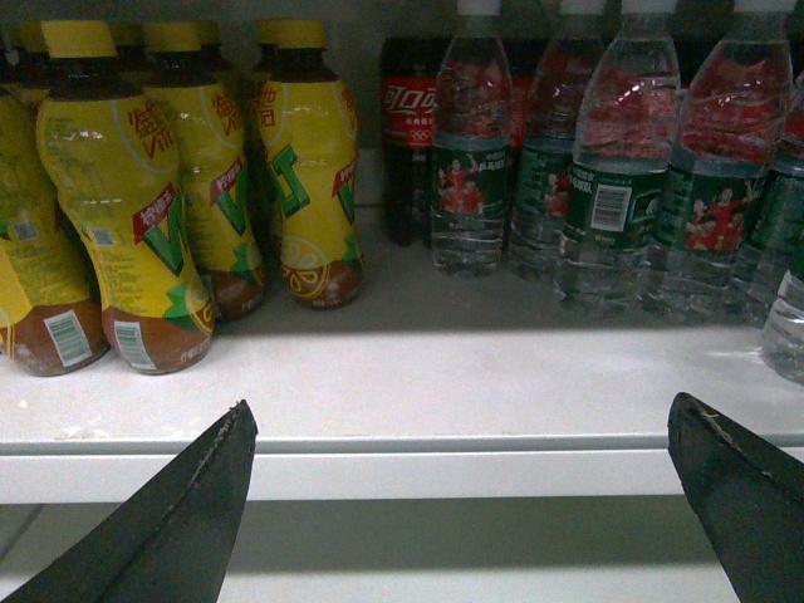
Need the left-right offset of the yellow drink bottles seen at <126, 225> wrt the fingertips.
left 6.6 in
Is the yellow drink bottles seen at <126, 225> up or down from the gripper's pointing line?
down
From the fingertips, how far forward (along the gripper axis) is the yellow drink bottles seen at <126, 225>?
around 7.4 in
